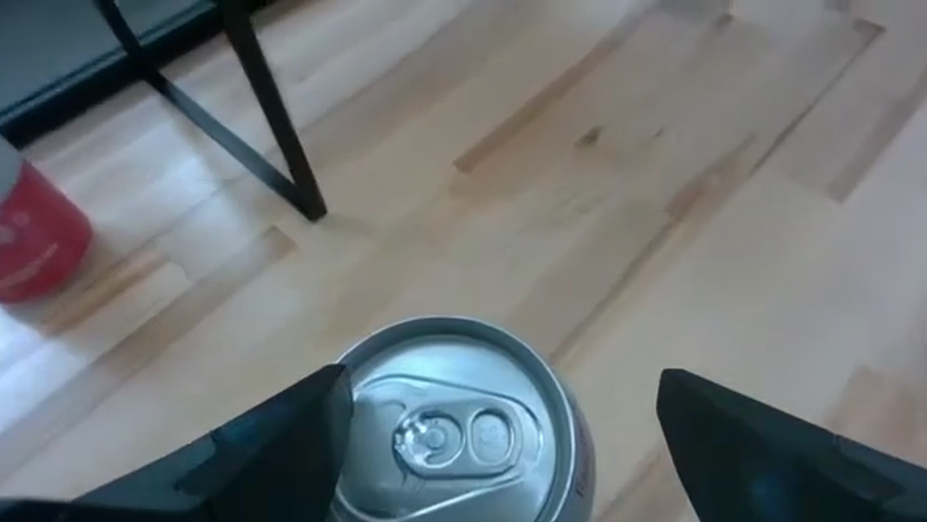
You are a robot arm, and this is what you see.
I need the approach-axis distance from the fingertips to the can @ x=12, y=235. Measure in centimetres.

14.8 centimetres

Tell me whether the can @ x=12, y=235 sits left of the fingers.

Yes

